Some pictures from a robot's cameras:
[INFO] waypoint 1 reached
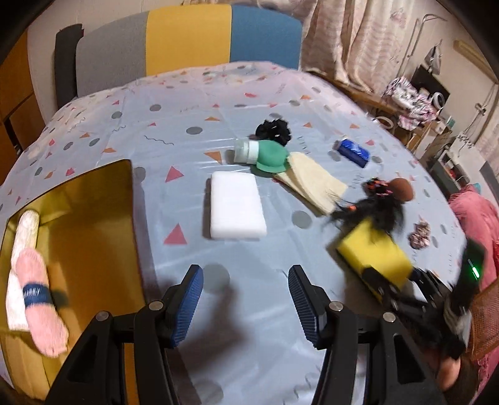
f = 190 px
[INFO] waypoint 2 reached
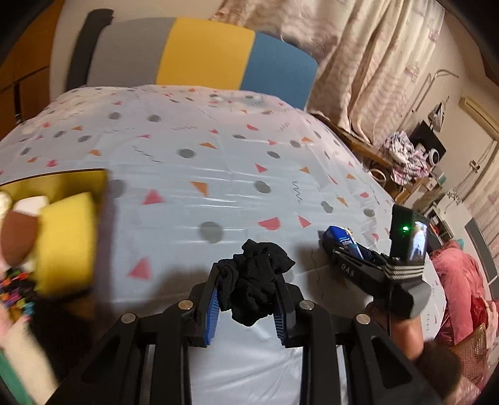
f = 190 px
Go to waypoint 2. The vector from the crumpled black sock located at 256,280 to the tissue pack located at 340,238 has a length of 218 mm.
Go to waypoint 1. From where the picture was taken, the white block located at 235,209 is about 207 mm away.
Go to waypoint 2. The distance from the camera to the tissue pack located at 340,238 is 269 mm.
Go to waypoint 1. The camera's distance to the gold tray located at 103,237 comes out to 188 mm.
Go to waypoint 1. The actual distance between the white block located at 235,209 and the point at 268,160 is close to 106 mm.
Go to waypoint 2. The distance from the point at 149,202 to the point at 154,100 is 398 mm.
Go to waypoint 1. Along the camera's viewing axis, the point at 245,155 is 270 mm out.
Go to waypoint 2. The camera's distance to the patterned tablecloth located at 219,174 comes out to 301 mm.
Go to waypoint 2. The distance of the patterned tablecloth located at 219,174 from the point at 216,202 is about 65 mm.
